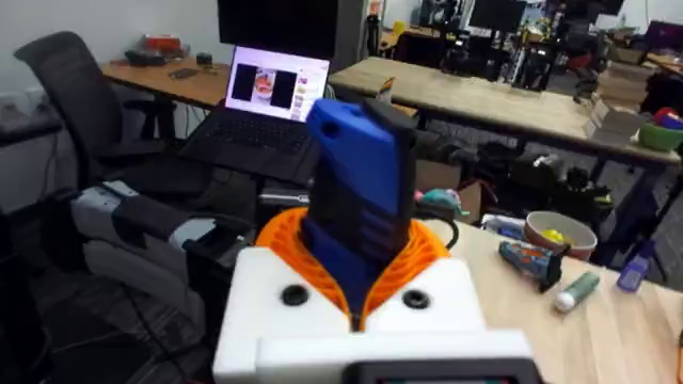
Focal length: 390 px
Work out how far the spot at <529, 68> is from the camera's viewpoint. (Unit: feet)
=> 8.6 feet
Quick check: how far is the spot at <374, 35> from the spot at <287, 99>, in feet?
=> 6.5 feet
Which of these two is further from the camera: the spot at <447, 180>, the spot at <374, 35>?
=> The spot at <374, 35>
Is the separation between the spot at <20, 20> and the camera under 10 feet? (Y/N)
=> Y
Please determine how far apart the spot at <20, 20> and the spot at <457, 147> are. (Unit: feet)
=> 8.2 feet
